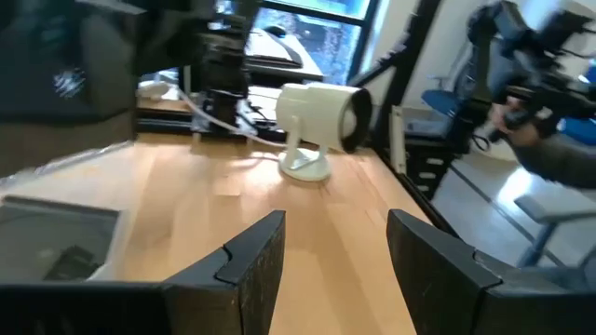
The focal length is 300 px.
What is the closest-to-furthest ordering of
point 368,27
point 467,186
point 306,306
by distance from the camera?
point 306,306
point 467,186
point 368,27

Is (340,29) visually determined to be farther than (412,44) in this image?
Yes

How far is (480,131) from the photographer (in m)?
0.782

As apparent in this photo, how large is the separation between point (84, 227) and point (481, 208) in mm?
2451

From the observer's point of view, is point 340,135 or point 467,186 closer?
point 340,135

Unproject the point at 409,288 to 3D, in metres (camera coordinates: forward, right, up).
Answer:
(0.086, 0.031, -0.034)

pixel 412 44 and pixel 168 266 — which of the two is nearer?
pixel 168 266

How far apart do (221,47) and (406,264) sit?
54.7 cm

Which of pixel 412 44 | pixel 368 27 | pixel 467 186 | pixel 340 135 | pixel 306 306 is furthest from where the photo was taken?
pixel 368 27

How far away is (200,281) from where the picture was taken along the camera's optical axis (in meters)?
0.059

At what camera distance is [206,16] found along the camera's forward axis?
35.9 centimetres

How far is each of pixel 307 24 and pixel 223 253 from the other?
356.4 cm

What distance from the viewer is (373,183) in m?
0.608

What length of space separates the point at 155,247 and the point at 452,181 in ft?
8.330

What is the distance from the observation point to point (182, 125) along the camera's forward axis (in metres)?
0.609

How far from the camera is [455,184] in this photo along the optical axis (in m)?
2.454

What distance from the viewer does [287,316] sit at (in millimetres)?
333

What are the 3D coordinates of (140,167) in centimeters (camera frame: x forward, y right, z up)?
(50.0, -26.8, 0.7)

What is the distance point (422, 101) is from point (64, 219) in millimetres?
3194

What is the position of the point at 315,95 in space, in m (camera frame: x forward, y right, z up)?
(0.486, 0.023, 0.122)

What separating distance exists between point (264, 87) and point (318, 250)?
0.618 m

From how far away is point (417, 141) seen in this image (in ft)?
2.518

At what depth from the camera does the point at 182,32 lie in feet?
1.057
